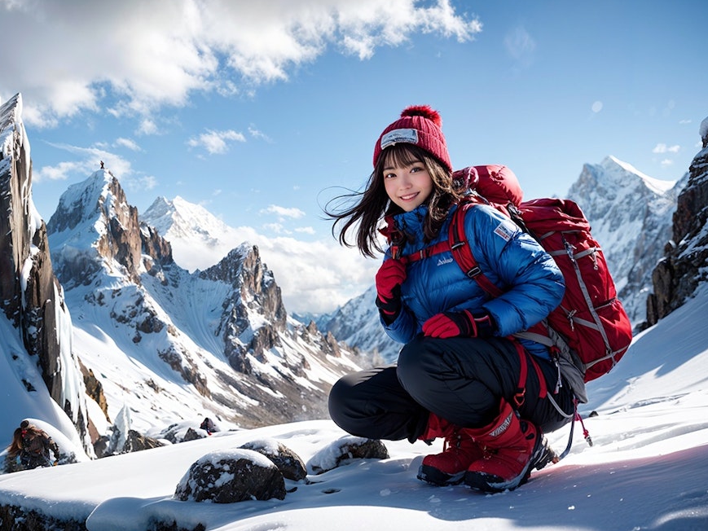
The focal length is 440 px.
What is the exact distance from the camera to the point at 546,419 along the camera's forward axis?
2.92 m

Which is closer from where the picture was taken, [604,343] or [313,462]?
[604,343]

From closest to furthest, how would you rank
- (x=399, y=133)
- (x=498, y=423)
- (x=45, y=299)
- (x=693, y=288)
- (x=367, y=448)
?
(x=498, y=423) < (x=399, y=133) < (x=367, y=448) < (x=693, y=288) < (x=45, y=299)

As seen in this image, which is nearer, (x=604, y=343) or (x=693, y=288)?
(x=604, y=343)

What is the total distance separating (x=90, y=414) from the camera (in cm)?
5643

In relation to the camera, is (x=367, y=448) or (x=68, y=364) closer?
(x=367, y=448)

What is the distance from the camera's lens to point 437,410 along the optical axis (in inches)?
113

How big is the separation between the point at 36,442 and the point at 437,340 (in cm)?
2094

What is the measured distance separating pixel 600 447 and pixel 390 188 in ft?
8.37

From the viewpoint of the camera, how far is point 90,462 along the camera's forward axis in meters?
5.57

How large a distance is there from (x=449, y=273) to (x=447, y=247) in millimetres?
179

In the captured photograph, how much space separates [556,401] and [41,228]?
205 feet

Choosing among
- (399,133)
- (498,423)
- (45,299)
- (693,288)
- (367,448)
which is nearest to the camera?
(498,423)

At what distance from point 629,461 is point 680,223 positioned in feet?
104

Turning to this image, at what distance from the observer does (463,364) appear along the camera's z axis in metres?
2.64

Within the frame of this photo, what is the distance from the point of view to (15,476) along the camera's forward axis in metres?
5.85

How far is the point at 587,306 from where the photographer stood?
2855 millimetres

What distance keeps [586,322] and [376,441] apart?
90.8 inches

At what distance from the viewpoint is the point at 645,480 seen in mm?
1923

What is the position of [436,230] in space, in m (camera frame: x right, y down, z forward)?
(0.57, -0.24, 3.09)

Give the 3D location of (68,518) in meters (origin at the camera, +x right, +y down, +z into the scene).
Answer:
(-2.28, 2.01, 3.38)

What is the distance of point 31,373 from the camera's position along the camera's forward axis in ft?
132

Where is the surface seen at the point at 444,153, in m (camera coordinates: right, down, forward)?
(0.66, -0.83, 3.29)
